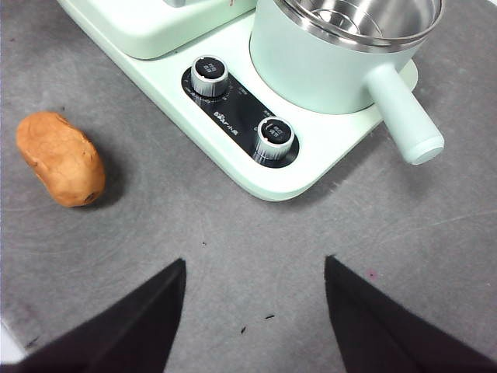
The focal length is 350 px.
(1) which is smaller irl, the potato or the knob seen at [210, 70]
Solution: the knob
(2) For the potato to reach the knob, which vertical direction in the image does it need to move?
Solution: up
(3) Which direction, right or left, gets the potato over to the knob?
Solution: right
